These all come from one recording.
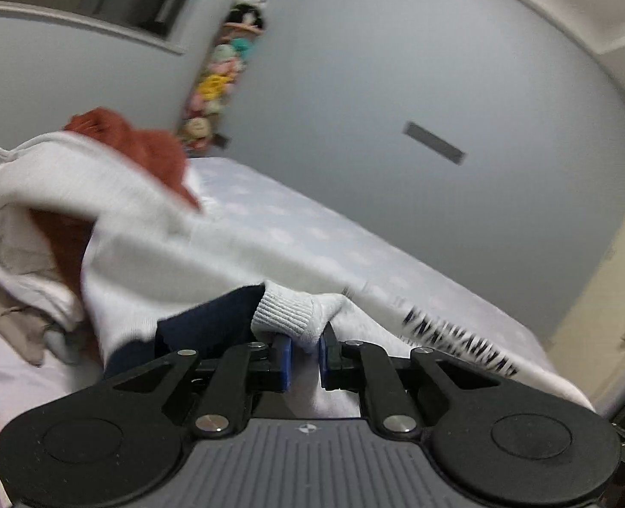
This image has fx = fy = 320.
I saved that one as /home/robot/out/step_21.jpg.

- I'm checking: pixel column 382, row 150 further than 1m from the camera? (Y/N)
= Y
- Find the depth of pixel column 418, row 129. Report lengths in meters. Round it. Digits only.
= 1.7
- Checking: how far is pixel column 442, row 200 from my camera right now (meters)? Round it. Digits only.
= 1.8
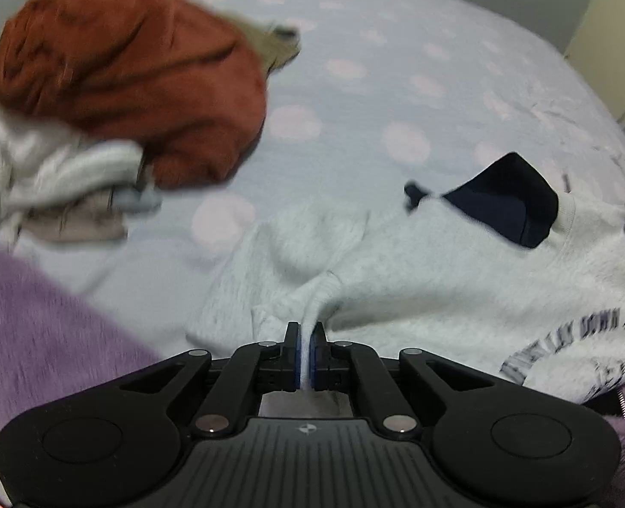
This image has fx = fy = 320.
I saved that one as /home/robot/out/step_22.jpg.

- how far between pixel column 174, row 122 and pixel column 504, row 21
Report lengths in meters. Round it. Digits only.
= 1.3
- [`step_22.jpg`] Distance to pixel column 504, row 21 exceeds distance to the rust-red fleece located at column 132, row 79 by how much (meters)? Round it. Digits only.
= 0.6
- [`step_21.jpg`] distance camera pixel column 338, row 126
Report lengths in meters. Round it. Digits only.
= 1.8
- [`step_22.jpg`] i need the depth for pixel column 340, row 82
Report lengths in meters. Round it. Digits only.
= 0.4
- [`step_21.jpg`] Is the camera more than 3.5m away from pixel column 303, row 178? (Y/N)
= N
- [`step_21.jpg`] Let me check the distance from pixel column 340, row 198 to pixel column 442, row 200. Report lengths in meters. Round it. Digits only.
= 0.6
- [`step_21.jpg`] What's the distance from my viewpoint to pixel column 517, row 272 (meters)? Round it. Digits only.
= 1.7
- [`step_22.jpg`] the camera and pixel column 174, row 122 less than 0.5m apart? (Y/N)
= Y
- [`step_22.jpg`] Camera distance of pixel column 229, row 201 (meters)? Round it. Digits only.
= 0.3
